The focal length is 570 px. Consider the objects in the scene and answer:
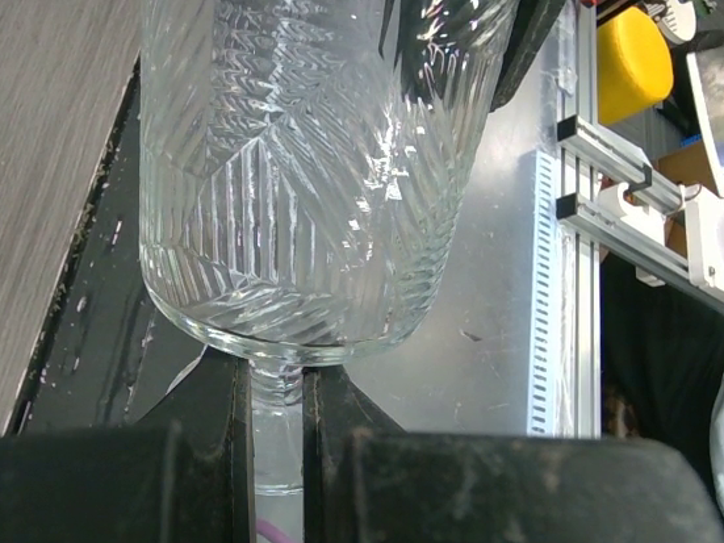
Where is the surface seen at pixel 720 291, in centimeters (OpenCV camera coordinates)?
(47.1, 2.6, 80.6)

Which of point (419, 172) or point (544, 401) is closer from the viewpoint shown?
point (419, 172)

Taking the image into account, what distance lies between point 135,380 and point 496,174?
0.464 meters

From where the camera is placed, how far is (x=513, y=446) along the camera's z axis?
0.116ft

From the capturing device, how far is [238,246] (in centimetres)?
9.3

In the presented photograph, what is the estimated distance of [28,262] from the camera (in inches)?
13.90

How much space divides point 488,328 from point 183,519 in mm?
582

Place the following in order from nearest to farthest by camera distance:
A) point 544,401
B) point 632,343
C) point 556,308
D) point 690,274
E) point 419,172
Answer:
point 419,172 → point 544,401 → point 556,308 → point 690,274 → point 632,343

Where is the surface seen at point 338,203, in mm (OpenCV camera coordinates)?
(-4, -11, 91)

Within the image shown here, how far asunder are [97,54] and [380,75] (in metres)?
0.411

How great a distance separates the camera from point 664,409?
922mm

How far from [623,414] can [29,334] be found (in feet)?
2.977

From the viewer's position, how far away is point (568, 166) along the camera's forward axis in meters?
0.762

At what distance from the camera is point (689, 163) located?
64.95 inches

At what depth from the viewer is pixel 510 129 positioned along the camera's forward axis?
2.318ft

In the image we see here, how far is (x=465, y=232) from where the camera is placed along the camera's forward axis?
0.617 m

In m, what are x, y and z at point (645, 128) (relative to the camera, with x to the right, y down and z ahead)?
(1.233, -0.629, 2.636)

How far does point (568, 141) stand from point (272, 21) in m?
0.741

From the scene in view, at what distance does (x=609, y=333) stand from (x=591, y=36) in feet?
1.543

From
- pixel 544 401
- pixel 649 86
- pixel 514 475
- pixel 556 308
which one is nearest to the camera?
pixel 514 475

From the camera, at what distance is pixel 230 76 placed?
3.24 inches

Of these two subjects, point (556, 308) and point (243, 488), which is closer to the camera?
point (243, 488)

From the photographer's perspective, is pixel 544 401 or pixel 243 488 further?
pixel 544 401
